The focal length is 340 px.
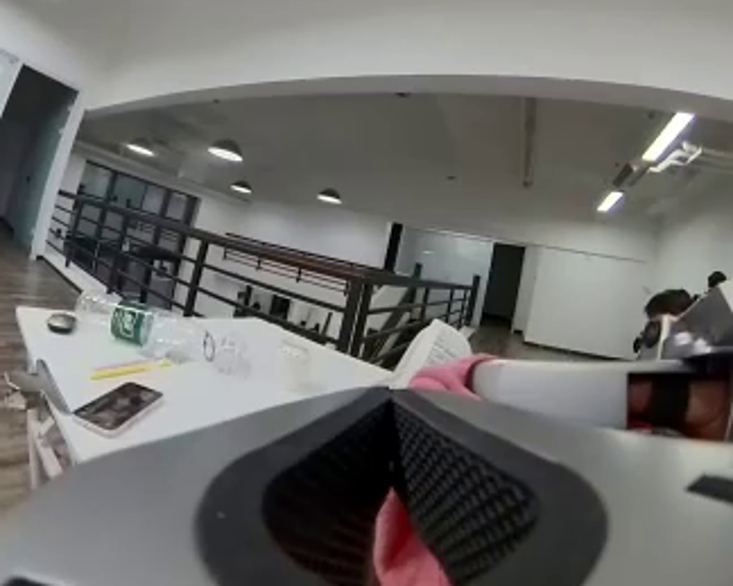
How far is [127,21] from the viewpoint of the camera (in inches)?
119.06

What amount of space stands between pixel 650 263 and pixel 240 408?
6646 mm

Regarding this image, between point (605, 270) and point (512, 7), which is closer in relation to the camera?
point (512, 7)

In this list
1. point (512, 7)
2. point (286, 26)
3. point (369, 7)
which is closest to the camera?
point (512, 7)

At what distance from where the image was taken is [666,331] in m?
0.154

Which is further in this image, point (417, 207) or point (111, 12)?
point (417, 207)

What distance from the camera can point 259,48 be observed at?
6.907 ft

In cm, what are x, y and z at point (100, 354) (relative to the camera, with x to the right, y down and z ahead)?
(-49.9, 13.7, 56.8)

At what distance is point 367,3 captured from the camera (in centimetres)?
171.8

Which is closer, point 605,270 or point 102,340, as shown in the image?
point 102,340

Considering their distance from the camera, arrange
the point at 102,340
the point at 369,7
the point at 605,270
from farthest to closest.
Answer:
1. the point at 605,270
2. the point at 369,7
3. the point at 102,340

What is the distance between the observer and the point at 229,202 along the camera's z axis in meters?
6.413

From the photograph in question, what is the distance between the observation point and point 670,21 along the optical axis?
38.98 inches

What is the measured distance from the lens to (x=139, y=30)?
116.50 inches

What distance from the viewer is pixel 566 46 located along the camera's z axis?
125.4 cm

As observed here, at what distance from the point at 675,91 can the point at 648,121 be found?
278.3 cm

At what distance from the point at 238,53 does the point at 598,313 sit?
643.6 centimetres

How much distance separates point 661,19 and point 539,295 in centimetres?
521.2

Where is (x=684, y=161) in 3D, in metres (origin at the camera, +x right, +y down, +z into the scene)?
(3.342, -1.186, 2.513)

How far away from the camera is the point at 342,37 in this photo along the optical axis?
1800mm

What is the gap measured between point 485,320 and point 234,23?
599.8cm

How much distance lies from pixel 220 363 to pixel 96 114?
16.105 ft

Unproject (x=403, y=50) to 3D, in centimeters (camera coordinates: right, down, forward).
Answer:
(20.9, -139.4, 162.5)
